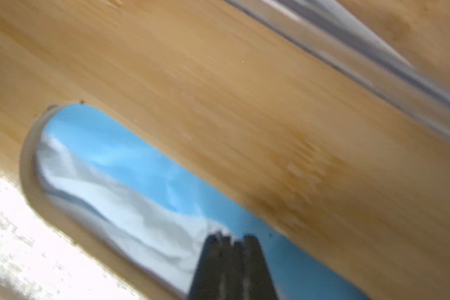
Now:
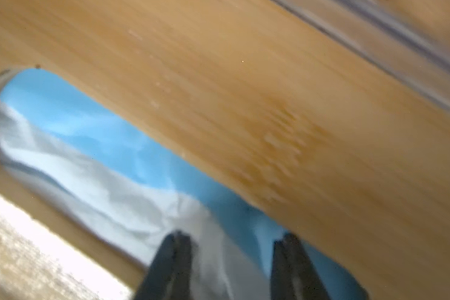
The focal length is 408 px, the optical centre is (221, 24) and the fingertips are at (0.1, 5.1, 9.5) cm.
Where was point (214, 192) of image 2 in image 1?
[240, 219]
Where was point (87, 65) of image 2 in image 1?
[126, 100]
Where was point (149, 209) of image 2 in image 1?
[180, 234]
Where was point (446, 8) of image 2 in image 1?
[449, 47]
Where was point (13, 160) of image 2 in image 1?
[55, 188]
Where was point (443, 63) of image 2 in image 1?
[448, 97]
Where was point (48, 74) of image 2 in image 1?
[91, 109]
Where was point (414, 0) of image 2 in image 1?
[419, 40]
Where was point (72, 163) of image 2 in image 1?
[109, 191]
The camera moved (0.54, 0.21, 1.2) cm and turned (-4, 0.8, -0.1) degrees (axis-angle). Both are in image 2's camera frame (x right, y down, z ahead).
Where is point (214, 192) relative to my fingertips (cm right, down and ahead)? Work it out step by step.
In image 1: (240, 219)
Lens distortion: small
Corrected for the turn = (240, 219) rotated by (4, -0.8, 0.1) degrees = (234, 185)
Shift in x = 234 - 214 = 20 px
Pixels from centre = 234 - 221 = 13 px
Depth = (focal length * move right - pixels from centre * move ahead) / shift = (408 * 0.54 - 13 * 1.2) / 20 = (220.32 - 15.6) / 20 = 204.72 / 20 = 10.2 cm
Right of the camera: about -0.2 cm
Down from the camera: about 3.9 cm
Offset = (right, down, depth) - fingertips = (-0.2, 3.9, 10.2) - (0.1, 5.1, 9.5) = (-0.3, -1.2, 0.7) cm
Between the fingers? maybe
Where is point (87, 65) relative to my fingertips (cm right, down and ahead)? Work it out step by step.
In image 1: (126, 100)
Lens distortion: small
Corrected for the turn = (126, 100) rotated by (4, -0.8, 0.1) degrees = (121, 71)
Shift in x = 121 - 87 = 34 px
Pixels from centre = 121 - 221 = -100 px
Depth = (focal length * move right - pixels from centre * move ahead) / shift = (408 * 0.54 - (-100) * 1.2) / 34 = (220.32 - (-120)) / 34 = 340.32 / 34 = 10.0 cm
Right of the camera = (x - centre x) * depth / focal length = (87 - 221) * 10.0 / 408 = -3.3 cm
Down from the camera = (y - centre y) * depth / focal length = (65 - 24) * 10.0 / 408 = 1.0 cm
Offset = (right, down, depth) - fingertips = (-3.3, 1.0, 10.0) - (0.1, 5.1, 9.5) = (-3.4, -4.1, 0.5) cm
Between the fingers? no
